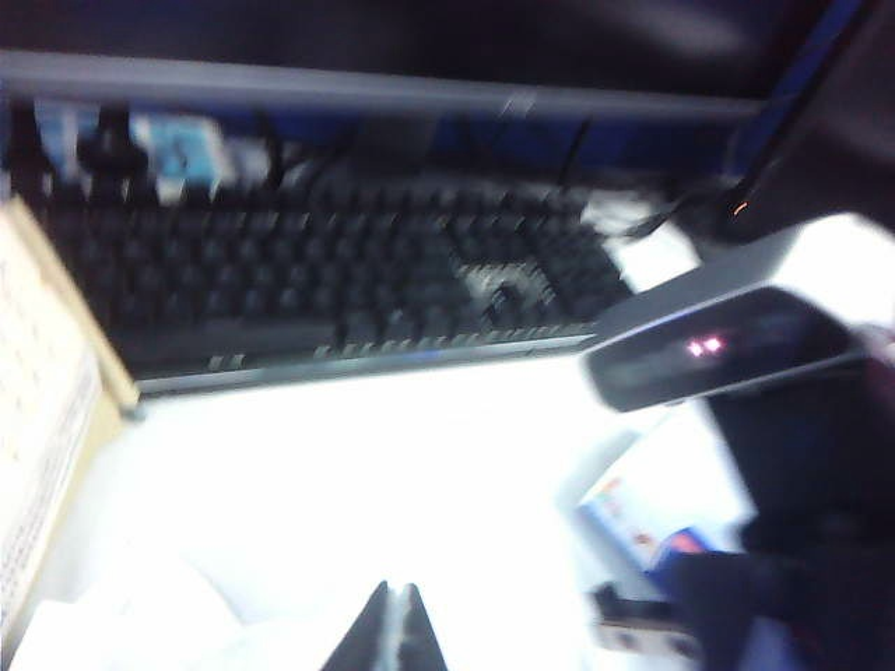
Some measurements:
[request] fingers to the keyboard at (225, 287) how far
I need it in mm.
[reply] 283 mm
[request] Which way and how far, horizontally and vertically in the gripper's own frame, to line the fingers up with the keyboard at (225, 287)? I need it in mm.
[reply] left by 120 mm, down by 64 mm
